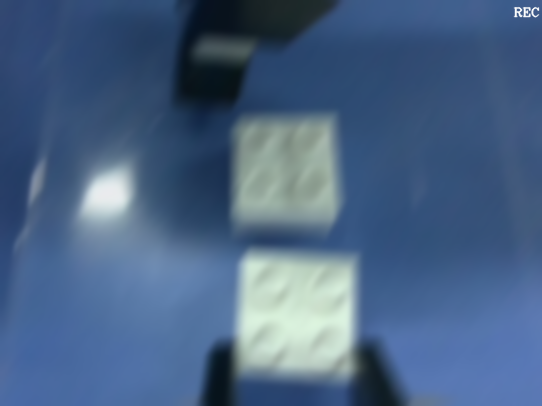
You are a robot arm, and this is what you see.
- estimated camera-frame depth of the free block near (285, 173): 0.168 meters.
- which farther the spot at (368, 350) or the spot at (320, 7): The spot at (368, 350).
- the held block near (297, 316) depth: 0.150 meters.
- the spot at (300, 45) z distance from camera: 0.210 meters.
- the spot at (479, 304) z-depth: 0.178 meters.
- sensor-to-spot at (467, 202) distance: 0.190 meters.
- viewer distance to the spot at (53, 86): 0.200 meters.
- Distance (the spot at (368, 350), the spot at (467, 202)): 0.071 meters.
